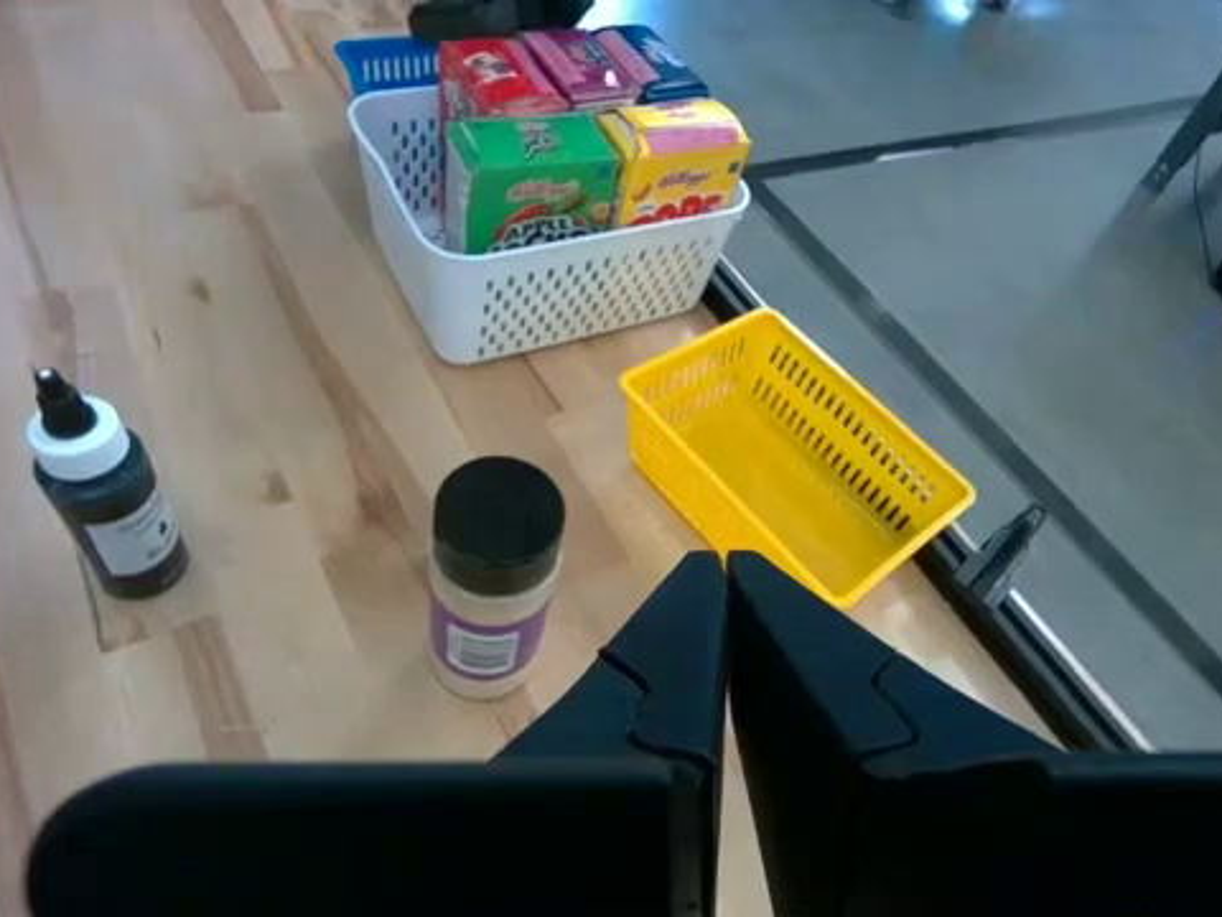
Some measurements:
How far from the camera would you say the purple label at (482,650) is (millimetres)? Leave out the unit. 318
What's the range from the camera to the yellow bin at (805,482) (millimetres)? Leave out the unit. 455
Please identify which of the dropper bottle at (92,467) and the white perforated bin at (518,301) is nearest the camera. dropper bottle
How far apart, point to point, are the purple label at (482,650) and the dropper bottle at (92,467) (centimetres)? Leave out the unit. 14.8
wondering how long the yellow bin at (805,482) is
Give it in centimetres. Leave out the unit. 16.2
